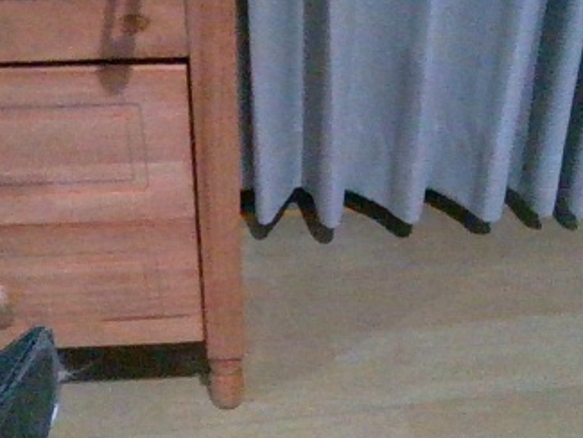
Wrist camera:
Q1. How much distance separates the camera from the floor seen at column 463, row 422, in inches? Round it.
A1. Approx. 33 in.

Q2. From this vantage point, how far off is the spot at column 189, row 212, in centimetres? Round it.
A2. Approx. 64 cm.

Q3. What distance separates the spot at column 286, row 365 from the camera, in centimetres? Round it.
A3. Approx. 91 cm.

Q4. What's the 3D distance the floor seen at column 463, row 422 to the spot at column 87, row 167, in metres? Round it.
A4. Approx. 0.52 m.

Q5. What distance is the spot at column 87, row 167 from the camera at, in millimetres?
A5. Approx. 602 mm.

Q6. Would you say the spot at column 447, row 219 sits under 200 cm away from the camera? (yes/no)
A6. Yes.

